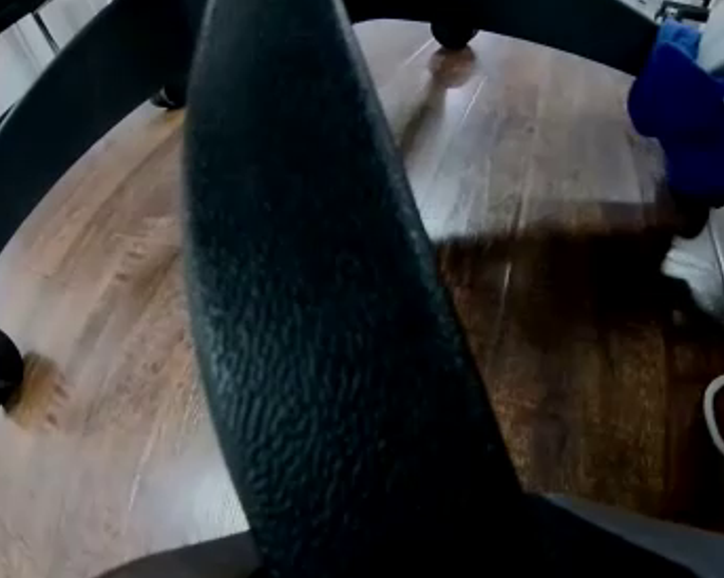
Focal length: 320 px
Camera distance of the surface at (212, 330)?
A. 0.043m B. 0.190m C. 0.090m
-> C.
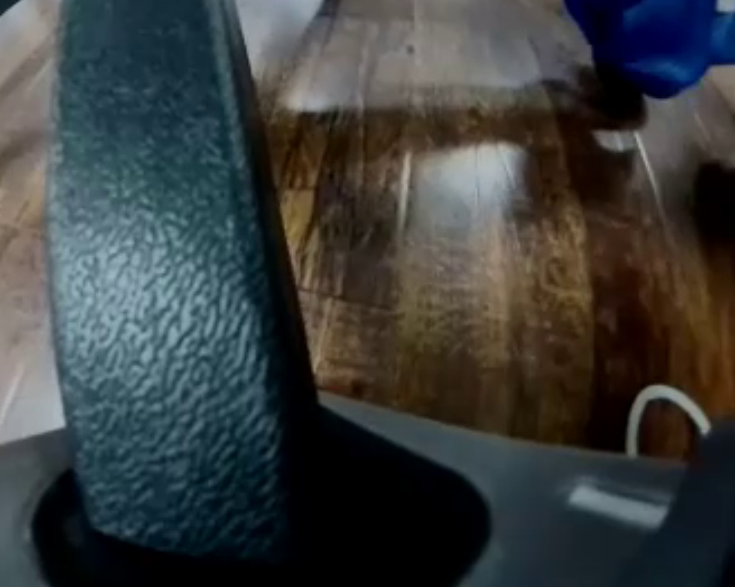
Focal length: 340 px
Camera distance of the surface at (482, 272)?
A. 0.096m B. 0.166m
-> B.
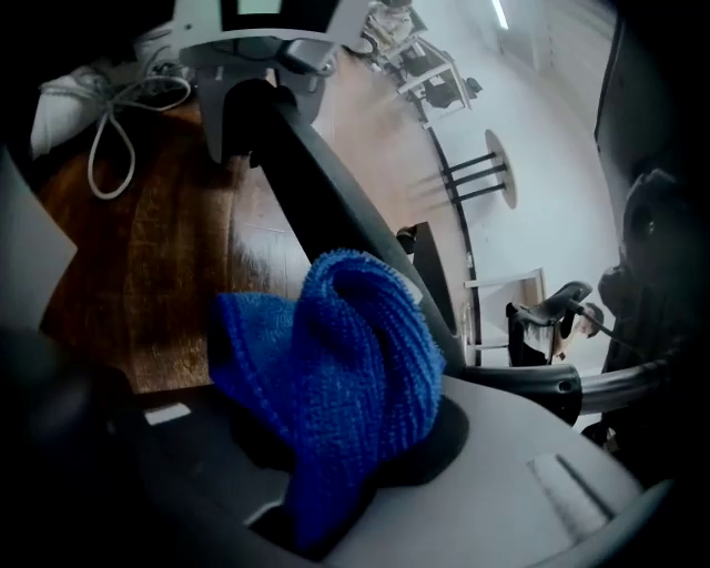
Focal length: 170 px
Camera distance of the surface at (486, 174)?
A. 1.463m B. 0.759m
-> A.
